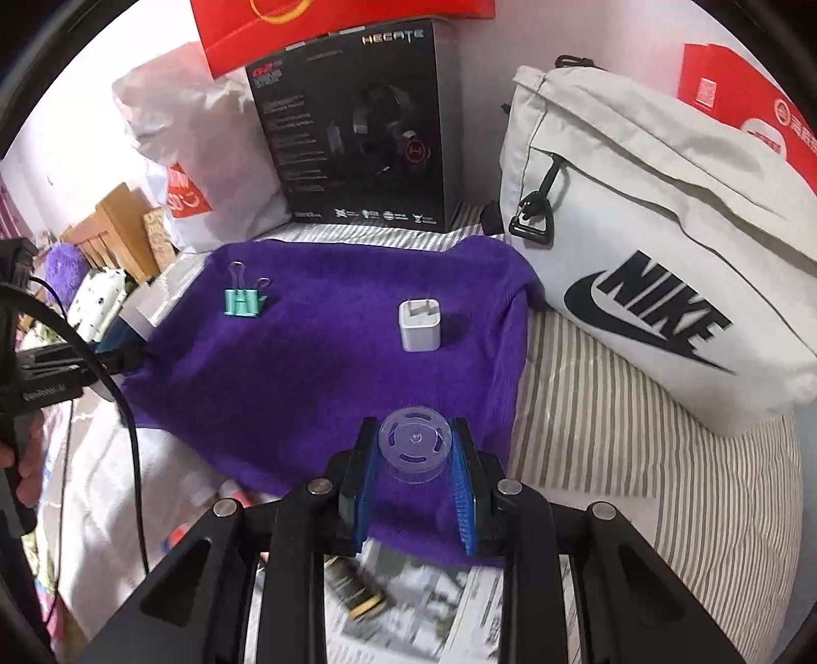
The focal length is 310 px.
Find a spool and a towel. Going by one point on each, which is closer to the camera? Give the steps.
Spool: pixel (415, 436), depth ≈ 11.5 cm
Towel: pixel (273, 393), depth ≈ 22.6 cm
Depths: 11.5 < 22.6
Closer to the camera: spool
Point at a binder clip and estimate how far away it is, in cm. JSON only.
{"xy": [245, 303], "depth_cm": 27.4}
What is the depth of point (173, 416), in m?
0.195
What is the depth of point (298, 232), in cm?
37.1
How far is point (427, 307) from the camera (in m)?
0.224
